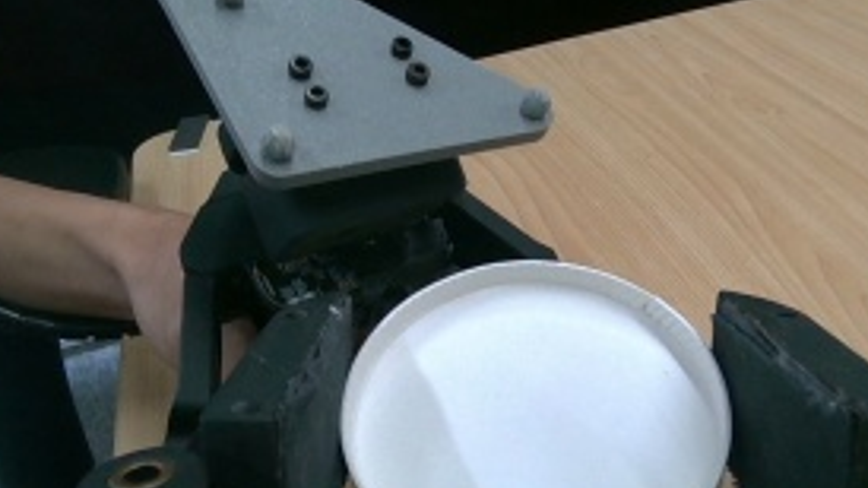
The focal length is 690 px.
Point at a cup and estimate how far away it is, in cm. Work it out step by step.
Pixel: (530, 432)
Edge pixels: (350, 472), (723, 472)
Size in the image = 723 - 350 = 373 px
Physical size ~ 4.3 cm
Distance from the camera = focal length * physical size / size in the image = 690 * 4.3 / 373 = 8.0 cm
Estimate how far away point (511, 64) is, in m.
0.524
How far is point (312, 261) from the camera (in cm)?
17.4
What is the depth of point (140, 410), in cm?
30.4
